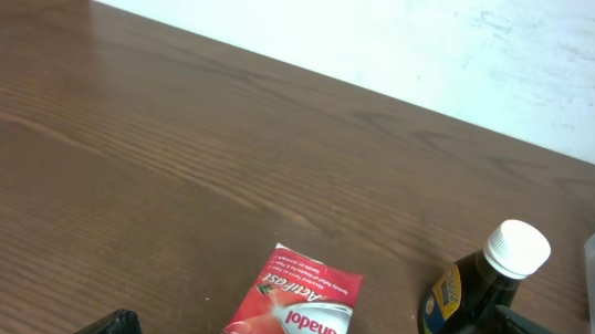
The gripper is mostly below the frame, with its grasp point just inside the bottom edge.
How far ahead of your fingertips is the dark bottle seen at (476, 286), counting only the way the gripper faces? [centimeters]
10.6cm
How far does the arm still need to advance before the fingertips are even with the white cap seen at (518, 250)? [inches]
3.9in
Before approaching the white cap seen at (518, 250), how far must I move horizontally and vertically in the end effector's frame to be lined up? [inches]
Right 4.8in, then down 1.7in
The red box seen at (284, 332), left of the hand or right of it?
Left
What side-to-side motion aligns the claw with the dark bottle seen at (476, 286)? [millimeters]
Right 108mm
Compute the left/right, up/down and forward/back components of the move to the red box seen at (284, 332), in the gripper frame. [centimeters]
Left 1.1cm, then down 9.6cm, then forward 8.9cm
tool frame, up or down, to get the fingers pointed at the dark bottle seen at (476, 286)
Down
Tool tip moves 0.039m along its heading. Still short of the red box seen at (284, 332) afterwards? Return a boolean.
True
